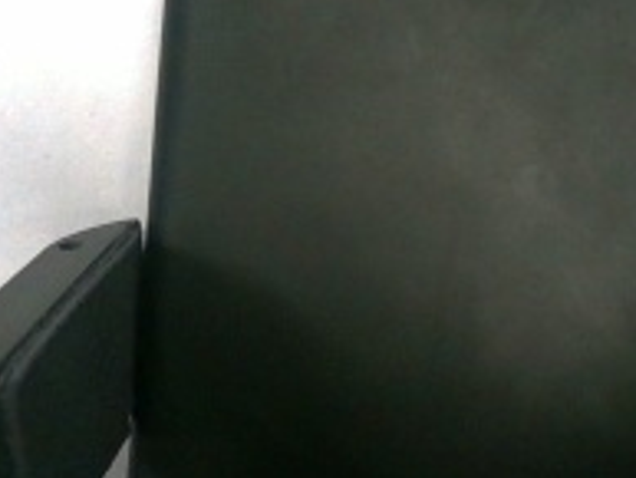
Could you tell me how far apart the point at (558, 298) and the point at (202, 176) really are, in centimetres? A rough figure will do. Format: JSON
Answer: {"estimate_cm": 4}
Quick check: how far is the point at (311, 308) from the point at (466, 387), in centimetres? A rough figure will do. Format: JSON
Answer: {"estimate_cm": 2}
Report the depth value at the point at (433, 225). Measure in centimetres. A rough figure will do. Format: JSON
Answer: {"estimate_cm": 8}
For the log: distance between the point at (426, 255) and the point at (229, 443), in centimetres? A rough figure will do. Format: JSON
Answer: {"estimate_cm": 3}
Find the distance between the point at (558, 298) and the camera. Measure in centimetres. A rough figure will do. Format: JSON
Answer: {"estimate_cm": 8}
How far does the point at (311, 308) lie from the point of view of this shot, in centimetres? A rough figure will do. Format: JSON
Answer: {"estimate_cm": 9}
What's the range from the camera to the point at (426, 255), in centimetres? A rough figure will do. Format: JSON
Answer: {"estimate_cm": 8}
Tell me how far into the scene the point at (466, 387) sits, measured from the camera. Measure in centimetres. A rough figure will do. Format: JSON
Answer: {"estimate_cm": 8}
